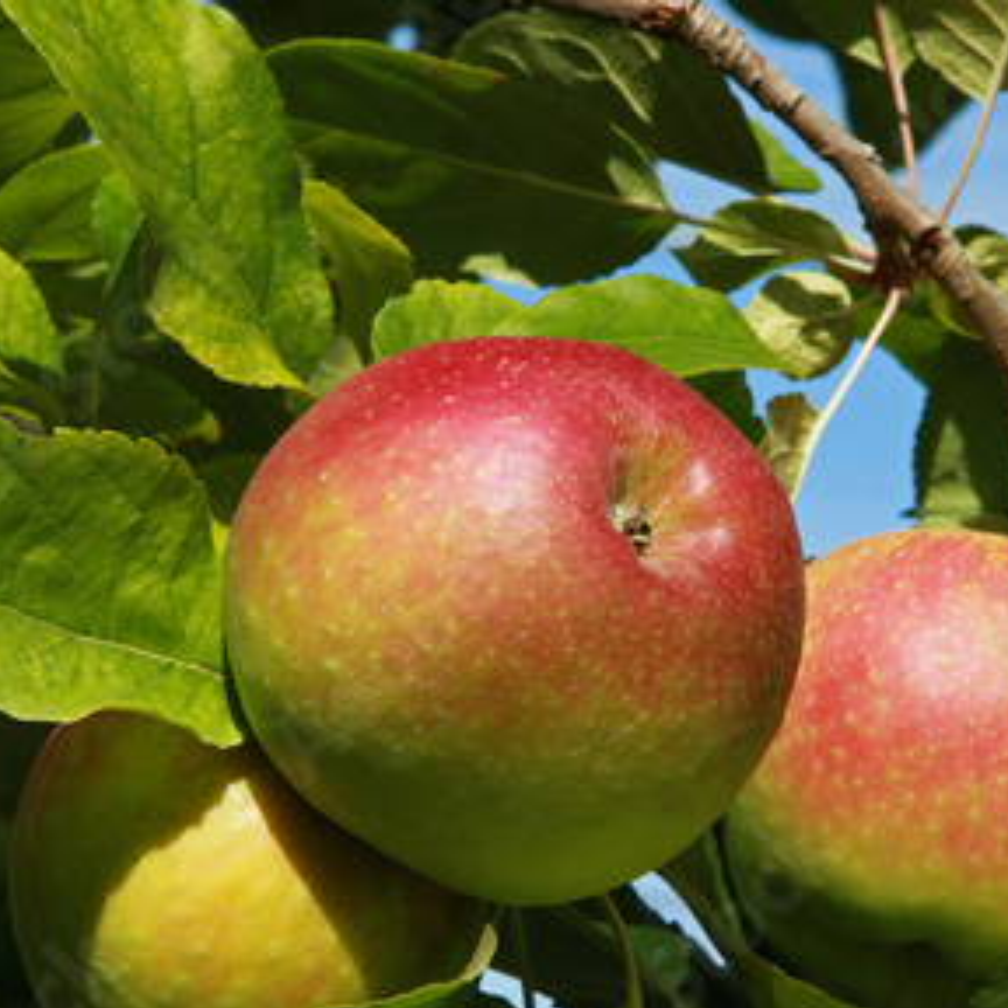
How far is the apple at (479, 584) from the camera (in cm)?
69.8
